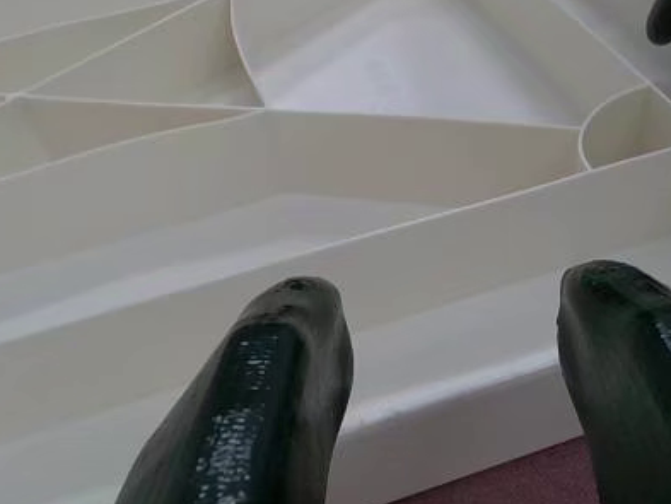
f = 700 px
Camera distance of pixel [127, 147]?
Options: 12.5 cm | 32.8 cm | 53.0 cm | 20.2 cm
20.2 cm
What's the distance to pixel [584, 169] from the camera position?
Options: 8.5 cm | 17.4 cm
17.4 cm
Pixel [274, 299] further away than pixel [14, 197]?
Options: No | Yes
No
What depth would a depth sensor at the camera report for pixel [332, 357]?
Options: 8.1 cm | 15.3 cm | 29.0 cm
8.1 cm
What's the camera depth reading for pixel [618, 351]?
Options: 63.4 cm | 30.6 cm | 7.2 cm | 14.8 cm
7.2 cm
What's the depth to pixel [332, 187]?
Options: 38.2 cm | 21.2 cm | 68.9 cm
21.2 cm
